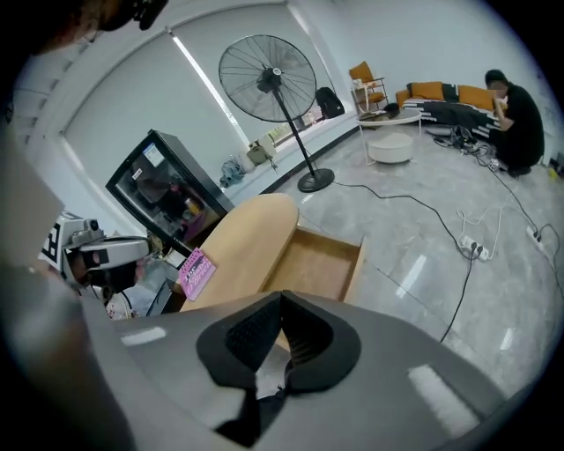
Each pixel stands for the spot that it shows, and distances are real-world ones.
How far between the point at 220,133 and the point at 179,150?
904 mm

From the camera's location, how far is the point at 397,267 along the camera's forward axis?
20.54 inches

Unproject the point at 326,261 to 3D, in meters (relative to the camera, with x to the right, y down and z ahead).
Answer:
(0.145, 0.120, 0.413)

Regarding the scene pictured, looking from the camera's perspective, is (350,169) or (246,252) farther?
(350,169)

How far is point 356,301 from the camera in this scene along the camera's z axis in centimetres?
52.9

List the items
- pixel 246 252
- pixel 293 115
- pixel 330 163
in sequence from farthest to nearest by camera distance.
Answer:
pixel 330 163 > pixel 293 115 > pixel 246 252

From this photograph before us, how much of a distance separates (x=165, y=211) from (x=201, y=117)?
1225mm

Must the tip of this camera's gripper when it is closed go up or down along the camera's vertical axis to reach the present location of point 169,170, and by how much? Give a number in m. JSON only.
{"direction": "up", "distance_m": 0.322}

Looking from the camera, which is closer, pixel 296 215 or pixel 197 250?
pixel 296 215

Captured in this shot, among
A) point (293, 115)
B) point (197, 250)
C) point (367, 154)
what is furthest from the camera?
point (367, 154)

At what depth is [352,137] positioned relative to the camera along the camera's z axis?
5.710ft

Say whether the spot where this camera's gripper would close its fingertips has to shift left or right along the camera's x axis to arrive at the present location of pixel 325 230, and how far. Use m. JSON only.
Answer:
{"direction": "right", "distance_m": 0.311}

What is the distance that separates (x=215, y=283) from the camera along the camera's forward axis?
0.412 metres

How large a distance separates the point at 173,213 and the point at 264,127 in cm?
147.5

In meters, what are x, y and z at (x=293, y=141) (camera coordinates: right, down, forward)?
(0.148, -1.053, 1.511)

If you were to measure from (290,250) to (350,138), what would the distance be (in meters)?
2.191

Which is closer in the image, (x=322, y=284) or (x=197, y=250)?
(x=322, y=284)

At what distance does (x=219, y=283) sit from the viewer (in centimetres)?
40.1

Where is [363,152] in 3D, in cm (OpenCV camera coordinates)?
(97.2, -86.0, 132.8)

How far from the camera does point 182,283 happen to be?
457mm

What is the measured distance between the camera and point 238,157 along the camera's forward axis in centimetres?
133.6

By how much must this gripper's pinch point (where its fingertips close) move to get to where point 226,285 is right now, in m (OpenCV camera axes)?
(-0.167, 0.140, 0.272)

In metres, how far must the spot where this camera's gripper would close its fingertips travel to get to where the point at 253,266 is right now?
0.294

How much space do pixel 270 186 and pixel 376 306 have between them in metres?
1.539

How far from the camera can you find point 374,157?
3.409ft

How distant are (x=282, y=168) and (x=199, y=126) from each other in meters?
1.080

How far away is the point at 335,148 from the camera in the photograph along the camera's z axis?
5.716ft
